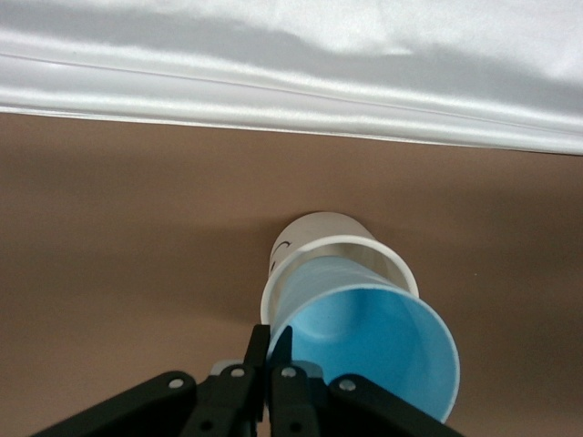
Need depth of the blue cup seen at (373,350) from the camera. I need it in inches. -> 7.4
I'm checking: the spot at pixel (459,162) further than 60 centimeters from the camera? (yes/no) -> no
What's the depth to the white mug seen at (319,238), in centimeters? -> 20.0
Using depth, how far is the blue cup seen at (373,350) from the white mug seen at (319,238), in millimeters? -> 67
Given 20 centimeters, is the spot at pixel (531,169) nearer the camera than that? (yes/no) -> no
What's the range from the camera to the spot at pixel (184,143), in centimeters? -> 26.5
